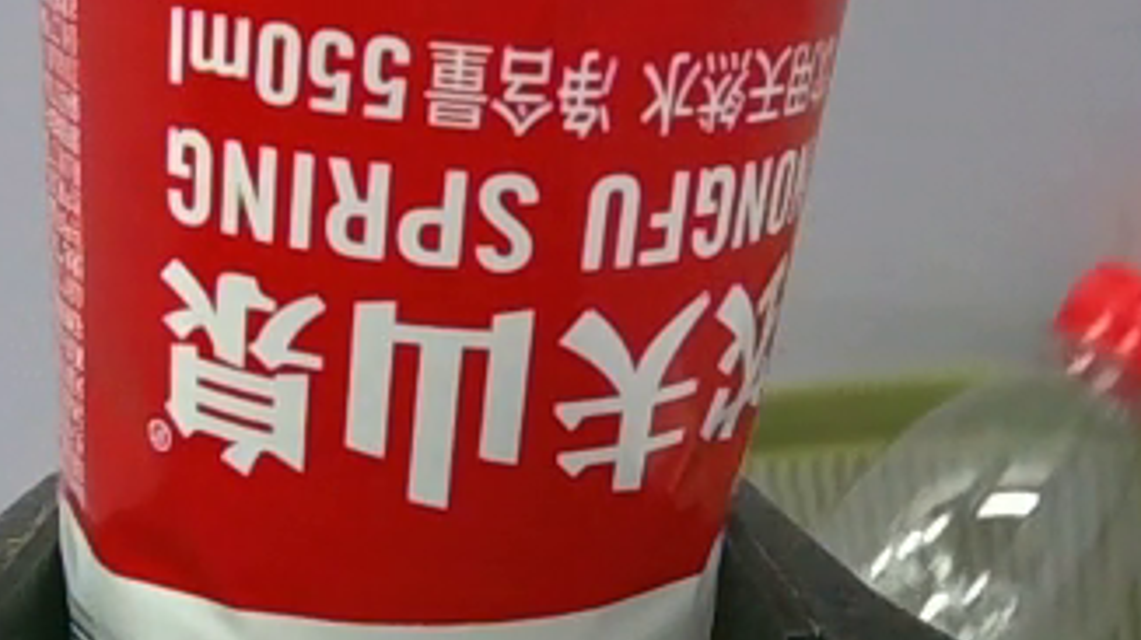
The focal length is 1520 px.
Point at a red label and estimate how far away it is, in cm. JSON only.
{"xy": [446, 33], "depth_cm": 8.9}
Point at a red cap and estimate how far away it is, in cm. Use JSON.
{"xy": [1135, 323], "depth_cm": 30.7}
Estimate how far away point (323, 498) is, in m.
0.10
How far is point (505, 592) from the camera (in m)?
0.10
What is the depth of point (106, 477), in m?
0.11
